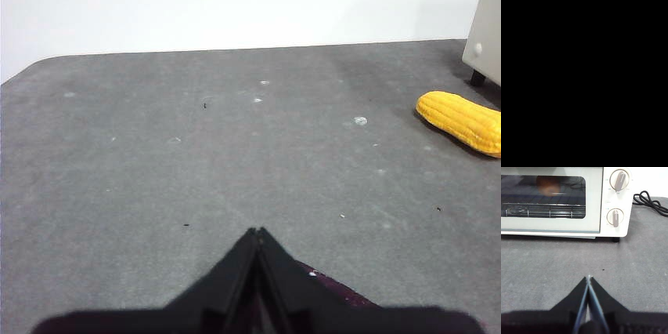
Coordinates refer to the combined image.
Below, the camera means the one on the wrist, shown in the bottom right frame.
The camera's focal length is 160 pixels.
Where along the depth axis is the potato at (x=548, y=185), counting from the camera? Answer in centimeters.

About 32 centimeters

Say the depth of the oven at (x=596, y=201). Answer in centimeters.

About 33 centimeters

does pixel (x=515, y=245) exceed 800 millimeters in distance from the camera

No

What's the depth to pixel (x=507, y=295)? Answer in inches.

About 10 inches

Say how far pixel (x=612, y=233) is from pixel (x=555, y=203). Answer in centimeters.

About 14 centimeters

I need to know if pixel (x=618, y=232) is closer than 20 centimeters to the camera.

No

